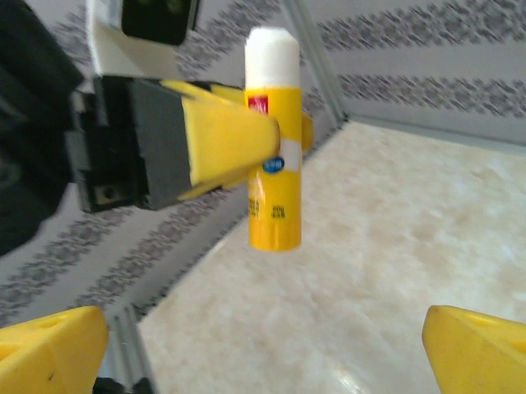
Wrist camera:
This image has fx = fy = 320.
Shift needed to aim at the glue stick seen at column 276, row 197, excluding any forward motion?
right by 0.5 centimeters, up by 1.3 centimeters
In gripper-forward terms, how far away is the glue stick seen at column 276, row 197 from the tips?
5.8 centimeters
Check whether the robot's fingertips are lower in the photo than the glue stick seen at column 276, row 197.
yes
